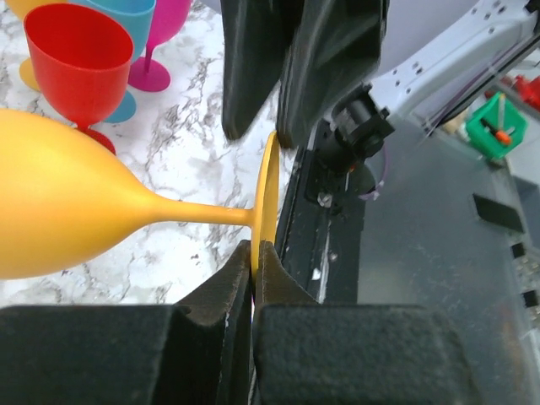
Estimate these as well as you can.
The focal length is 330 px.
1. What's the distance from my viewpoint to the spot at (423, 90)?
43.8 cm
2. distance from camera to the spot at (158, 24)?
40.6 cm
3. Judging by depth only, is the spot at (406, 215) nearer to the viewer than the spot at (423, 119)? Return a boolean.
true
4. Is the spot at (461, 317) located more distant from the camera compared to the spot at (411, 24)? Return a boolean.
false
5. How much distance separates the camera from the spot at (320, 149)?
57.5 cm
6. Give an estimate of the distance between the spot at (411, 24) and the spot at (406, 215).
39.6 cm
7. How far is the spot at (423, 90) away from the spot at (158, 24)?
35.3 cm
